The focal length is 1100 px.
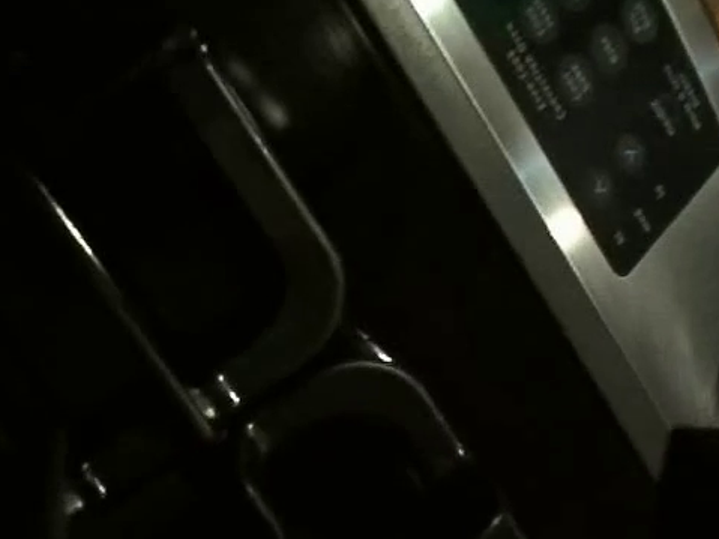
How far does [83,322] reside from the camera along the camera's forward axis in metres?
0.320

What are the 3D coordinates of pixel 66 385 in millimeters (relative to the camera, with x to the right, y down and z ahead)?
(-88, 35, 323)

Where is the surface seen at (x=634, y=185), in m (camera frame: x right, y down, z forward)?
(0.094, -0.029, 0.415)

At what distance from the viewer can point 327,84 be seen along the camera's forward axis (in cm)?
35.5

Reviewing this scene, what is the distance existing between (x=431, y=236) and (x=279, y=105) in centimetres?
6.7

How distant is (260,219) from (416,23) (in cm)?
8.2

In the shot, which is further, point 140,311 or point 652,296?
point 652,296

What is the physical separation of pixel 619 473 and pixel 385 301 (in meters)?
0.108

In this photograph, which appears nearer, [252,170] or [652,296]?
[252,170]

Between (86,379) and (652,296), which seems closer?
(86,379)

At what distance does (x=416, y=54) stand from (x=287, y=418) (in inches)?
4.80

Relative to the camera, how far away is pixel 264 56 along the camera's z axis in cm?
34.7

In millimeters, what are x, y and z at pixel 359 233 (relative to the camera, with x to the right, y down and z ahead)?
(-1, -12, 367)

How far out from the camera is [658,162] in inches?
16.71

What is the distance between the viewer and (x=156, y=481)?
1.092 feet

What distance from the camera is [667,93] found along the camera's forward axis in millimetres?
432

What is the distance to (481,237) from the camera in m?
0.379

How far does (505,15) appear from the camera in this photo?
0.385m

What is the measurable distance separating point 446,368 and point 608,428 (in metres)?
0.063

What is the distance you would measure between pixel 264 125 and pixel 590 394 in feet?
0.486

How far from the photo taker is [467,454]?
364 mm
